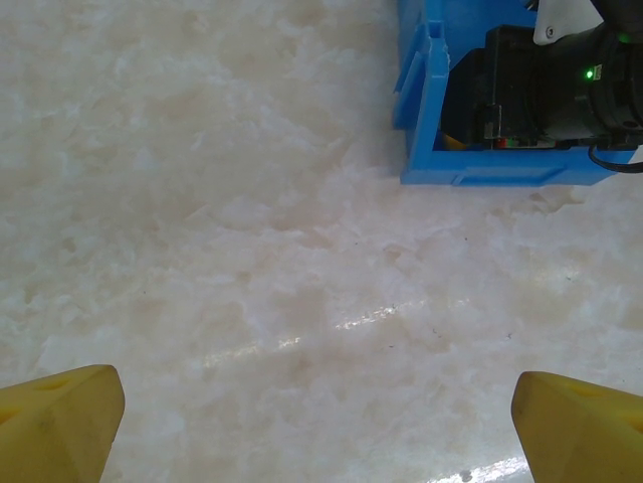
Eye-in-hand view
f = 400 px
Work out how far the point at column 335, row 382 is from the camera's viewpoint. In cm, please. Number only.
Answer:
30.3
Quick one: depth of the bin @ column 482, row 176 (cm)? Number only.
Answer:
29.7
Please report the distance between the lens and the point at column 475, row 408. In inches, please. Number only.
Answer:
11.8
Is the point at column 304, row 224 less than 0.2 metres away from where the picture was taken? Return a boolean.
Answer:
false
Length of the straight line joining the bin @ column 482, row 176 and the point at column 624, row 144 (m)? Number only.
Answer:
0.094
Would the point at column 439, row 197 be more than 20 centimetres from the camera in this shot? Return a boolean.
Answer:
true
